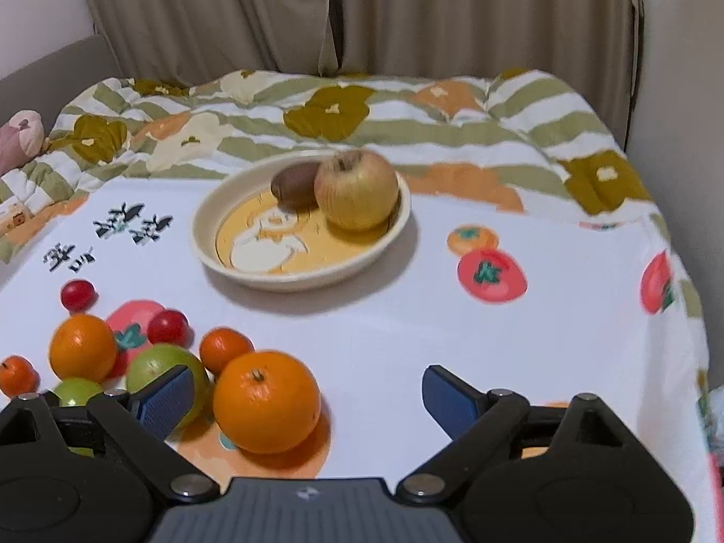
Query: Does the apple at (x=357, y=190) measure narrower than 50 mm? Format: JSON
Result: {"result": false}
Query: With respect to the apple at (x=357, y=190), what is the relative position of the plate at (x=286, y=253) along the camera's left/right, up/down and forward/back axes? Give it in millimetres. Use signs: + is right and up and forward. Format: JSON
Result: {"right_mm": -57, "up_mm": -47, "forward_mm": 35}
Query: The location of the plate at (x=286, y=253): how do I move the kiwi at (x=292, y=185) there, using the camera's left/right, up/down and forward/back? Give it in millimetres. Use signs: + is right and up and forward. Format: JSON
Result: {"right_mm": -4, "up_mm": -65, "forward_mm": -25}
